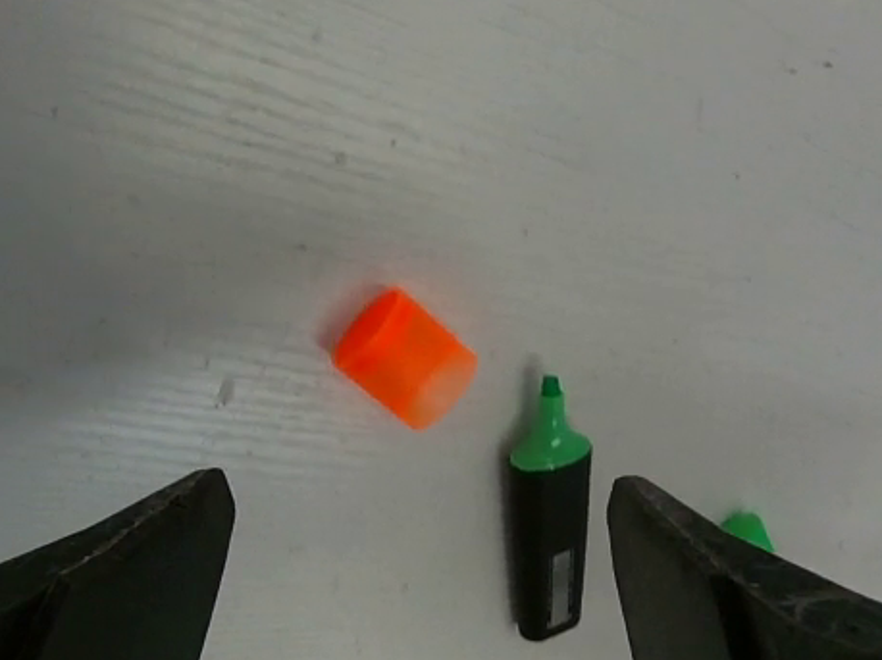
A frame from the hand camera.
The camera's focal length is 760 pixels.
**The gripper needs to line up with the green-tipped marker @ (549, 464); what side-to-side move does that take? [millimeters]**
37 millimetres to the right

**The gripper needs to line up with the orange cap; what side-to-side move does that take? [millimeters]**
7 millimetres to the left

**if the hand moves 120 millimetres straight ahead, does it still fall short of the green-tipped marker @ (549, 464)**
no

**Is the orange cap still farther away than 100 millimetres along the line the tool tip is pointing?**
no

